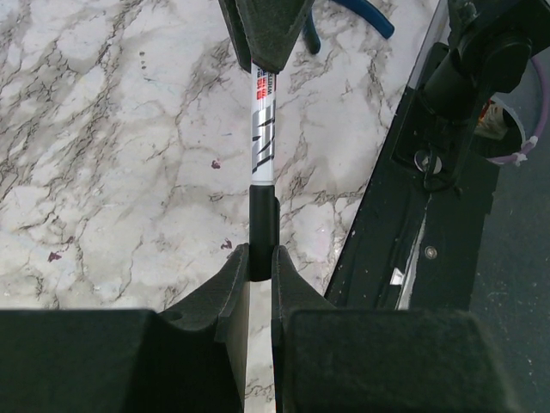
If I'm looking through this camera, how far away is the marker at [262, 128]? Use centimetres.

approx. 13.6 centimeters

Relative to the camera, is the surface at [366, 25] nearer than the surface at [106, 278]?

no

Under 70 centimeters from the camera, the surface at [461, 183]?

yes

